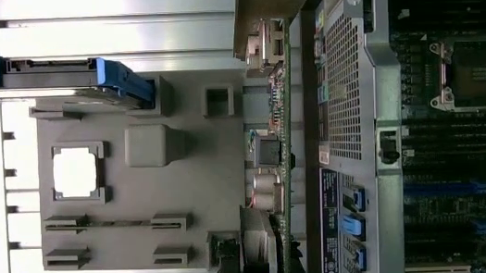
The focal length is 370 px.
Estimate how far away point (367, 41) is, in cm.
23.4
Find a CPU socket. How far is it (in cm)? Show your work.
Pixel: (479, 68)
Edge pixels: (477, 38), (478, 110)
Size in the image = √((478 − 477)² + (110 − 38)²) = 72 px
True size ≈ 7.3 cm
Distance from the camera = focal length × true size ÷ size in the image = 370 × 7.3 ÷ 72 = 37.5 cm
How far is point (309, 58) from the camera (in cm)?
36.8
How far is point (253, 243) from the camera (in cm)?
12.9
